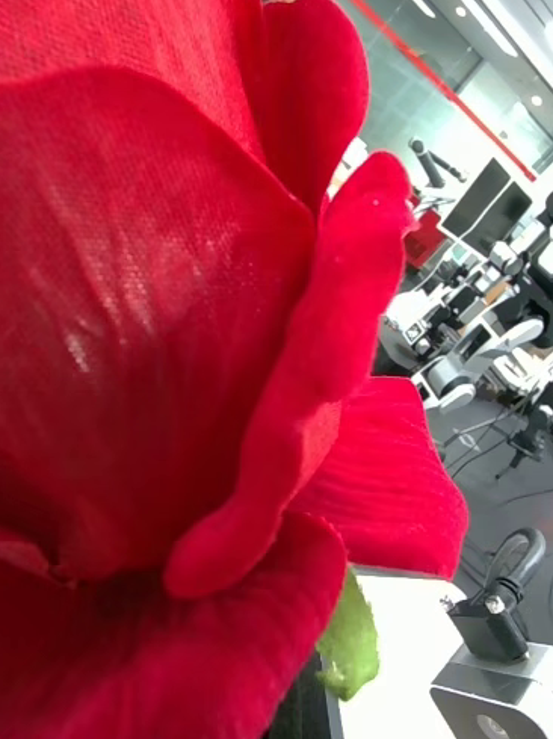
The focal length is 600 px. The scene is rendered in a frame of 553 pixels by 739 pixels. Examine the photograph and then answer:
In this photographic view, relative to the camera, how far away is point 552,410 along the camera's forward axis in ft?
6.506

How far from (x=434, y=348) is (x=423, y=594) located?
1807mm

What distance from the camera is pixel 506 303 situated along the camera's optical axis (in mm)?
2246

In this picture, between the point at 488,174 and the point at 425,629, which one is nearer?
the point at 425,629

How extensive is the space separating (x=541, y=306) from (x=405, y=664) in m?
1.716

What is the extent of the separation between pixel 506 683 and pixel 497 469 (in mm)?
4134

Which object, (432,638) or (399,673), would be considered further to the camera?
(432,638)

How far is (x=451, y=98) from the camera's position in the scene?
6.075 meters

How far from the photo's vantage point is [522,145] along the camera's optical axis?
6.493 m

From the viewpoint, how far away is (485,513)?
3.335 meters

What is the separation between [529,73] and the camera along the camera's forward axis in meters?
6.143

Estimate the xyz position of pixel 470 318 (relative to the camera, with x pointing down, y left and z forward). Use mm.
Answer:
(-209, -782, 2400)

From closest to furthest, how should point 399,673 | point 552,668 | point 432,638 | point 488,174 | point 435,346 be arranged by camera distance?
1. point 552,668
2. point 399,673
3. point 432,638
4. point 435,346
5. point 488,174

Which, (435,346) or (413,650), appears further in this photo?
(435,346)

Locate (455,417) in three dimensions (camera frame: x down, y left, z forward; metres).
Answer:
(0.337, -1.257, 4.210)

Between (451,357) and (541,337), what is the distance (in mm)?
337

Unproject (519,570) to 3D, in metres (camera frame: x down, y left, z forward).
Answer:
(0.060, -0.073, 0.181)

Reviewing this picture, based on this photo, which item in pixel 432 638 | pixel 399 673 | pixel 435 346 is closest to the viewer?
pixel 399 673

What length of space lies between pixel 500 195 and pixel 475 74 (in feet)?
11.892

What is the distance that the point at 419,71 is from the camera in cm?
596.4

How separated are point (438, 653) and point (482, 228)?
2970 mm

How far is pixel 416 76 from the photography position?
19.672 feet

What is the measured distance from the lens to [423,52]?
5.971m
